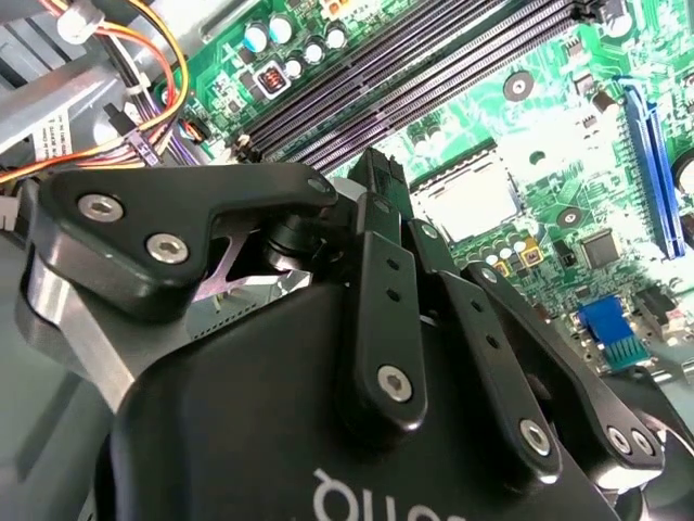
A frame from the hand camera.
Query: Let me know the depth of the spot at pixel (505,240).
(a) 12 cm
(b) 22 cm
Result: b
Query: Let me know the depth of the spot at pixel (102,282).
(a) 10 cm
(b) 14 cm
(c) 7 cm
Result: c
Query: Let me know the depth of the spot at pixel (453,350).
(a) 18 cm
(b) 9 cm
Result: b
